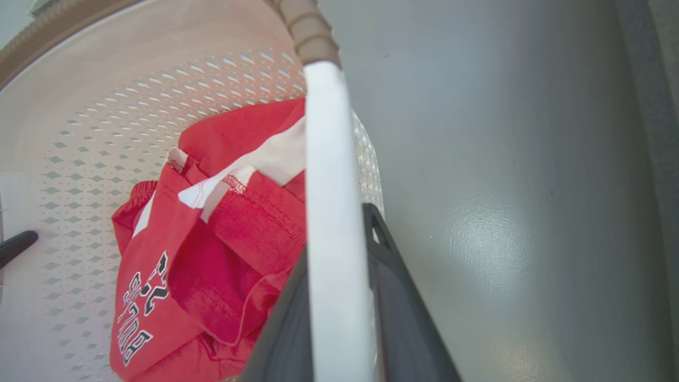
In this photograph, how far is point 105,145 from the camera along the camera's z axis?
22.2cm

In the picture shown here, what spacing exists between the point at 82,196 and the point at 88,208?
0.041 ft

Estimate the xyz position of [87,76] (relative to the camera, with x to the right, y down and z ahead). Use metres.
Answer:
(-0.166, -0.075, 0.162)

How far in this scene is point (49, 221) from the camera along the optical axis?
0.209m

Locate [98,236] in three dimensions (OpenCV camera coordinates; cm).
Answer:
(-23.0, 4.4, 23.9)

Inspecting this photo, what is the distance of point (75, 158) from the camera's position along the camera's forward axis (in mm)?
215

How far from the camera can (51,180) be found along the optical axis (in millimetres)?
206

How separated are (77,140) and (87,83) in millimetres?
69

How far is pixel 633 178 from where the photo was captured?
152mm

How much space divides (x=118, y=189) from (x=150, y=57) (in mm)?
152

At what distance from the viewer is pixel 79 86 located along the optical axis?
0.553 ft

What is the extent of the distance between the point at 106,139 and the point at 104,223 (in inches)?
3.30

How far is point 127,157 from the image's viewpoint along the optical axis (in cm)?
23.6

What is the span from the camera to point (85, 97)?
0.588 feet

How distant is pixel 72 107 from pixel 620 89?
0.380m

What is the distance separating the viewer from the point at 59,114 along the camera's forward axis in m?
0.184

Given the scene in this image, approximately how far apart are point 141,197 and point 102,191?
1.51 inches

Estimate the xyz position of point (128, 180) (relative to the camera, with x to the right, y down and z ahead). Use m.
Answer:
(-0.207, -0.010, 0.248)
